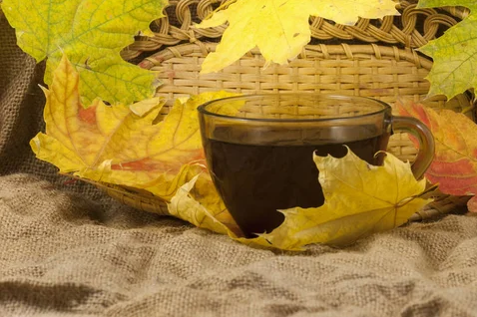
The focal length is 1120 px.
<question>Say which is more distant from the camera: the wicker basket located at 310,73 or the glass coffee cup located at 288,149.
A. the wicker basket
B. the glass coffee cup</question>
<answer>A. the wicker basket</answer>
<question>How much further from the lens than the yellow maple leaf located at 326,222 is the spot at pixel 70,48?
A. 19 centimetres
B. 10 centimetres</question>
<answer>B. 10 centimetres</answer>
<question>The glass cup rim located at 291,121 is how far from the camera?
A. 56 centimetres
B. 10 centimetres
C. 32 centimetres
D. 18 centimetres</question>
<answer>A. 56 centimetres</answer>
